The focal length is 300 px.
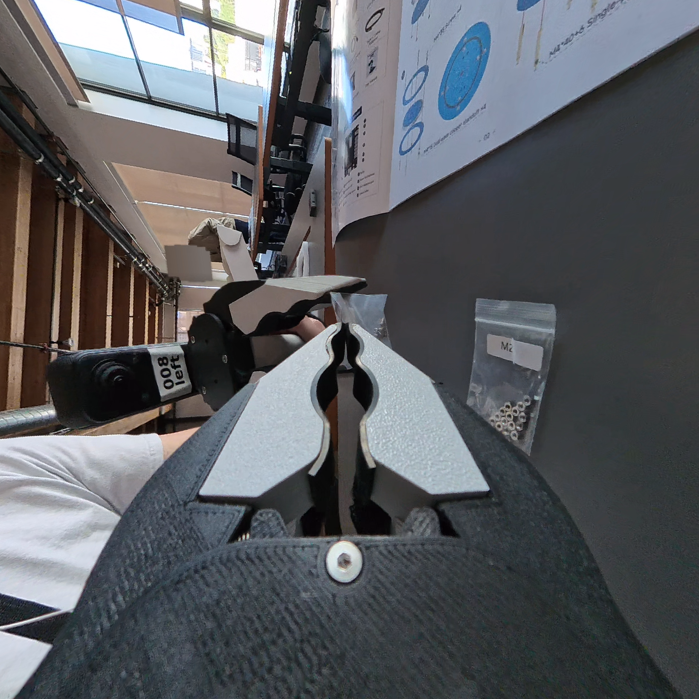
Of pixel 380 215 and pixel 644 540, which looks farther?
pixel 380 215

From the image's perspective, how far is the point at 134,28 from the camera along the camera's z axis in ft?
10.336

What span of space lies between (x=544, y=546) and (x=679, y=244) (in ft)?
0.294

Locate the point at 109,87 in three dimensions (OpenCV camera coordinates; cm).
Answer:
(-293.7, -319.9, 373.4)

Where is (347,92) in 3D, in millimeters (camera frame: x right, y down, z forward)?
(-1, -242, 288)

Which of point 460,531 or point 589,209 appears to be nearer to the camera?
point 460,531

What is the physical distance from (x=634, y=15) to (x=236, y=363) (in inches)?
9.35

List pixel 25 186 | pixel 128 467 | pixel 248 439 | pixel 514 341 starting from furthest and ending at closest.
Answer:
pixel 25 186, pixel 128 467, pixel 514 341, pixel 248 439

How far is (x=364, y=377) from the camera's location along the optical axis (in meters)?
0.102

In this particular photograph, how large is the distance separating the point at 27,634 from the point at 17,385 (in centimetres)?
457.8

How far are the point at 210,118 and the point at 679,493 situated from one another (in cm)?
554.1

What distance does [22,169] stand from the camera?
3.380 m

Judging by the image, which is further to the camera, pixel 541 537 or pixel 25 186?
pixel 25 186

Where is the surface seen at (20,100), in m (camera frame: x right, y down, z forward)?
(-3.666, -2.767, 3.406)

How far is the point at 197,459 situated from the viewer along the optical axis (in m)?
0.072

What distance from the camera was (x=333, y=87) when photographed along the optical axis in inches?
14.65

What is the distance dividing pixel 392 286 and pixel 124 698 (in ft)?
0.758

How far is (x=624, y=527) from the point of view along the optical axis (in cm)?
9.5

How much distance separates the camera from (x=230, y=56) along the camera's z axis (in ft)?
11.352

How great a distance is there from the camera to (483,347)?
151 millimetres

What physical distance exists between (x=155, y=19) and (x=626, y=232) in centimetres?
482.9

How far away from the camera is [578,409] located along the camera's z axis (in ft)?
0.355

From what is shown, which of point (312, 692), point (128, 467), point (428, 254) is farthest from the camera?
point (128, 467)
